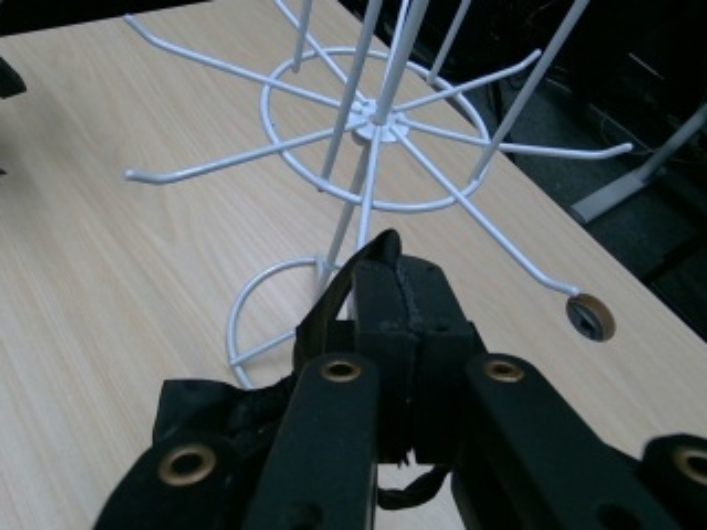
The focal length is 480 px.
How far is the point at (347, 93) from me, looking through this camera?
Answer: I'd estimate 15.6 centimeters.
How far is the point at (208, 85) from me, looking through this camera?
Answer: I'd estimate 49.5 centimeters.
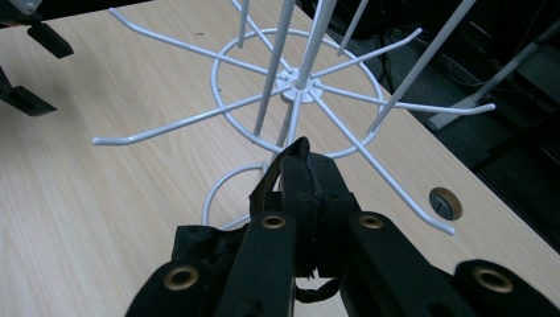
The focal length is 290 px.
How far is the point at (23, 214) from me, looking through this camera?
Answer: I'd estimate 28.7 centimeters.
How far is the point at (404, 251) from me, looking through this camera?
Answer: I'd estimate 6.1 centimeters.
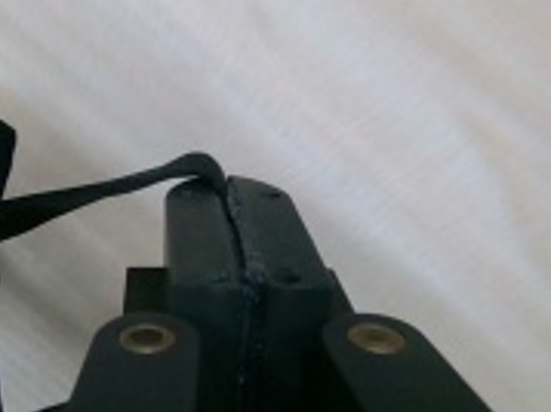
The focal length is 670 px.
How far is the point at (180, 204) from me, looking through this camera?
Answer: I'd estimate 11.0 centimeters.
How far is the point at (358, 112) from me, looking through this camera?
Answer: I'd estimate 17.3 centimeters.
